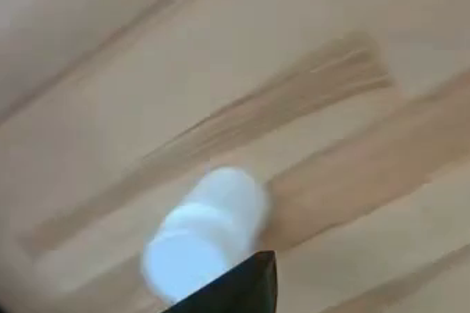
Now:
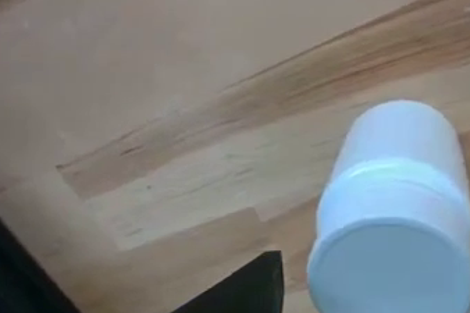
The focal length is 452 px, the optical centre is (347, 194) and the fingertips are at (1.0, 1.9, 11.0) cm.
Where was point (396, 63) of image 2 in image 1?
[216, 146]
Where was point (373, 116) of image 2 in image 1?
[205, 179]
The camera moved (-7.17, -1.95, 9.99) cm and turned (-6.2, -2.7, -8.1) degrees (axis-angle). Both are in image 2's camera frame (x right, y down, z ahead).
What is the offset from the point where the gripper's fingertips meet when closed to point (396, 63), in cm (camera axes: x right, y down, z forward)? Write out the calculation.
Match in image 1: (216, 146)
Lens distortion: small
Without the rotation = (216, 146) rotated by (6.2, 2.7, 8.1) degrees = (248, 80)
Parallax in x = 248 - 396 = -148 px
Pixels from centre = 248 - 347 = -99 px
Depth = (focal length * move right - pixels from centre * move ahead) / parallax = (452 * (-7.17) - (-99) * 9.99) / (-148) = (-3240.84 - (-989.01)) / (-148) = -2251.83 / (-148) = 15.2 cm
Right of the camera = (x - centre x) * depth / focal length = (396 - 347) * 15.2 / 452 = 1.6 cm
Down from the camera = (y - centre y) * depth / focal length = (63 - 194) * 15.2 / 452 = -4.4 cm
Offset = (right, down, depth) - fingertips = (1.6, -4.4, 15.2) - (1.0, 1.9, 11.0) = (0.6, -6.3, 4.2) cm
Between the fingers? no
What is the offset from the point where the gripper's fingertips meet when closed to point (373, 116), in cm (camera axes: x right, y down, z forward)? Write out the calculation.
Match in image 1: (205, 179)
Lens distortion: small
Without the rotation = (205, 179) rotated by (6.2, 2.7, 8.1) degrees = (233, 112)
Parallax in x = 233 - 373 = -140 px
Pixels from centre = 233 - 347 = -114 px
Depth = (focal length * move right - pixels from centre * move ahead) / parallax = (452 * (-7.17) - (-114) * 9.99) / (-140) = (-3240.84 - (-1138.86)) / (-140) = -2101.98 / (-140) = 15.0 cm
Right of the camera = (x - centre x) * depth / focal length = (373 - 347) * 15.0 / 452 = 0.9 cm
Down from the camera = (y - centre y) * depth / focal length = (116 - 194) * 15.0 / 452 = -2.6 cm
Offset = (right, down, depth) - fingertips = (0.9, -2.6, 15.0) - (1.0, 1.9, 11.0) = (-0.1, -4.5, 4.0) cm
Between the fingers? no
